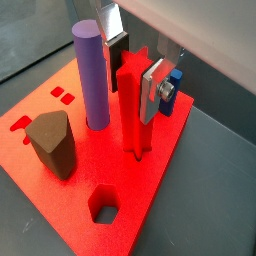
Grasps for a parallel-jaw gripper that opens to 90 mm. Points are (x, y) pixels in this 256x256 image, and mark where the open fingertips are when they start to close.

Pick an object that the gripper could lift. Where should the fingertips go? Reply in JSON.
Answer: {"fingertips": [[42, 178], [75, 128]]}

